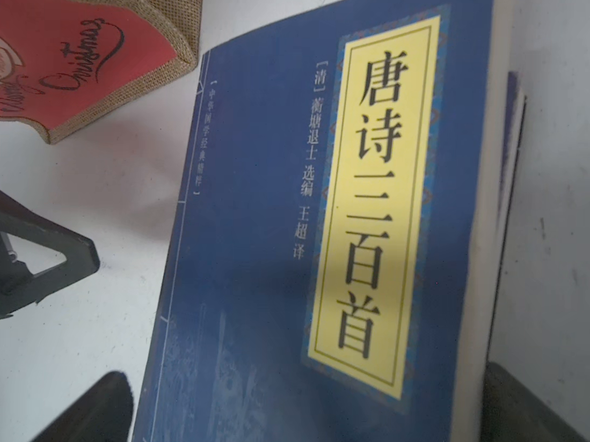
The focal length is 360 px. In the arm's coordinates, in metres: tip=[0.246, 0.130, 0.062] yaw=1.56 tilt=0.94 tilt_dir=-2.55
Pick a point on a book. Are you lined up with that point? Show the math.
Book: pixel (312, 383)
Spot straight below the gripper: (287, 383)
Offset right in the image ≈ 0.008 m
Offset up in the image ≈ 0.002 m
Image right, in the arm's axes = (cos(yaw), sin(yaw)) = (cos(1.56), sin(1.56)) = (0.011, 1.000)
Image up, in the arm's axes = (-sin(yaw), cos(yaw)) = (-1.000, 0.011)
Move = offset right × image right + offset up × image up = 0.008 × (0.011, 1.000) + 0.002 × (-1.000, 0.011) = (-0.002, 0.008) m
Goal = tip + move = (0.246, 0.130) + (-0.002, 0.008) = (0.244, 0.138) m
Distance to move = √((-0.002)² + 0.008²) = 0.008 m
Lined up (within 0.02 m)? 0.008 < 0.02, so yes
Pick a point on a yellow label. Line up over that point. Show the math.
Yellow label: pixel (377, 176)
Spot straight below the gripper: (287, 383)
Offset right in the image ≈ 0.029 m
Offset up in the image ≈ 0.051 m
Image right, in the arm's axes = (cos(yaw), sin(yaw)) = (cos(1.56), sin(1.56)) = (0.011, 1.000)
Image up, in the arm's axes = (-sin(yaw), cos(yaw)) = (-1.000, 0.011)
Move = offset right × image right + offset up × image up = 0.029 × (0.011, 1.000) + 0.051 × (-1.000, 0.011) = (-0.051, 0.030) m
Goal = tip + move = (0.246, 0.130) + (-0.051, 0.030) = (0.195, 0.160) m
Distance to move = √((-0.051)² + 0.030²) = 0.059 m
Lined up before the move (within 0.02 m)? 0.059 ≥ 0.02, so no
